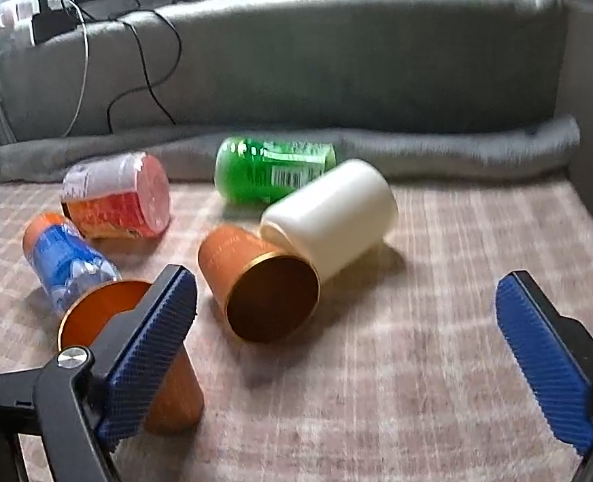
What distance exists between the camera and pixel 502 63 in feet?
1.326

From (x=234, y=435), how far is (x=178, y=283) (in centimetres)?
17.7

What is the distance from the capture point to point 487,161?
1.329 feet

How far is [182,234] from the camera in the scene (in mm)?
426

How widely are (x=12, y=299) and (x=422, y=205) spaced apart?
1.430ft

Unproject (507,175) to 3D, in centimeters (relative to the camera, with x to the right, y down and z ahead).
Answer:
(22.8, -6.5, 41.0)

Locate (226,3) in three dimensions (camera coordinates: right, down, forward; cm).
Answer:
(-9.0, -27.4, 43.3)

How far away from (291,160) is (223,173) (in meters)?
0.072

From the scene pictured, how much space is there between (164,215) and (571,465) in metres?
0.419

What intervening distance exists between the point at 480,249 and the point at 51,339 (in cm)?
38.7

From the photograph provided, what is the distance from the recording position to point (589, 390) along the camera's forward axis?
0.207 feet

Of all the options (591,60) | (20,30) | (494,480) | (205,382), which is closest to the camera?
(494,480)

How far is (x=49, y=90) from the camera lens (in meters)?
0.531

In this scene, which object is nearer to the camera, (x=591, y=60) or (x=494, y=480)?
(x=494, y=480)

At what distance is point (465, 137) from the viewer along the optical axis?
1.381 feet

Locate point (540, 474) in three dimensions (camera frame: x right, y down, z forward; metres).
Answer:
(0.132, 0.144, 0.185)

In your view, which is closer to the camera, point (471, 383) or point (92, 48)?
point (471, 383)

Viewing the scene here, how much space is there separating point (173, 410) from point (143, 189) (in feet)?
0.736

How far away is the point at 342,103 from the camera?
47.3 centimetres

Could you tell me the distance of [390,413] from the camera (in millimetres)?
243

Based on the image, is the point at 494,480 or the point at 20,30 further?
the point at 20,30

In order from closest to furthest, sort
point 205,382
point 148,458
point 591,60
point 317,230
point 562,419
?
point 562,419 → point 148,458 → point 205,382 → point 317,230 → point 591,60

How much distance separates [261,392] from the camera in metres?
0.269
